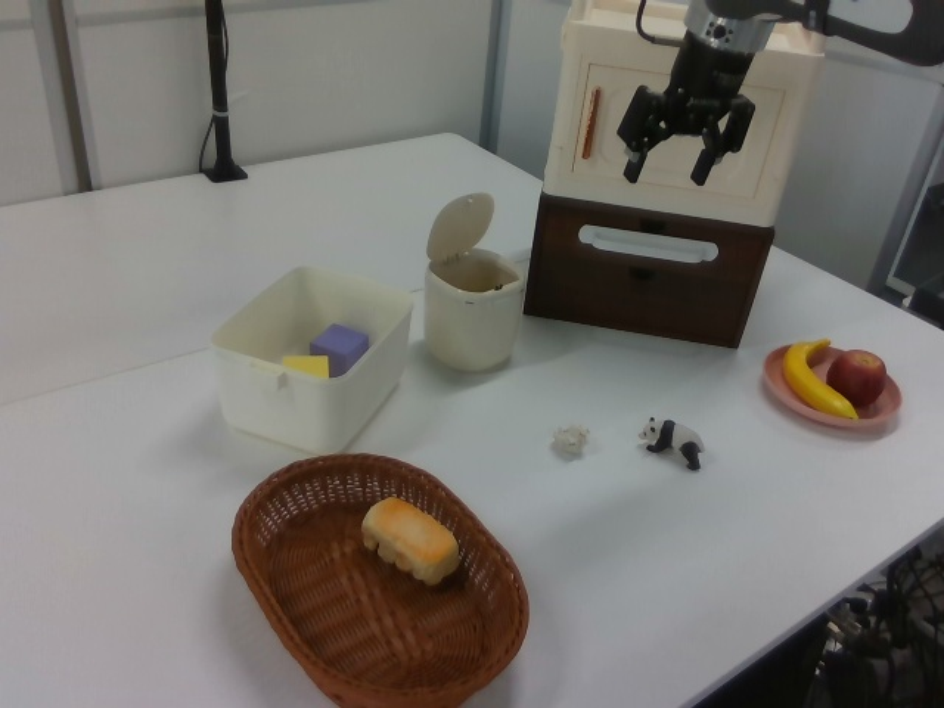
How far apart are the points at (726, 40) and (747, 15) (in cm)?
13.7
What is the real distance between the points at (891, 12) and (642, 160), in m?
0.358
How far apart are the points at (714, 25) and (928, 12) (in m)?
0.279
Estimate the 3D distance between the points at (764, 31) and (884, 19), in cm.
24.6
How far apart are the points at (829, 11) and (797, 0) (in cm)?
3.0
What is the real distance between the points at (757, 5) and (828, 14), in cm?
6.8
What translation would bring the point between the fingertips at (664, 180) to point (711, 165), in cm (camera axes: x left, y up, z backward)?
-5.2, 1.6, 0.6
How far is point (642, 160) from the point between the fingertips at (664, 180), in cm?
5.8
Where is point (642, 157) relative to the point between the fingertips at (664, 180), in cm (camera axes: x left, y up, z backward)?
3.4, 1.7, 4.7
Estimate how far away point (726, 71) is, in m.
0.912
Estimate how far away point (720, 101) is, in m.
0.933
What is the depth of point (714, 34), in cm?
87.9
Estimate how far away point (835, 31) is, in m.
0.687
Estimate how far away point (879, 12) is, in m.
0.655
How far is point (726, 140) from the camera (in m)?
1.021
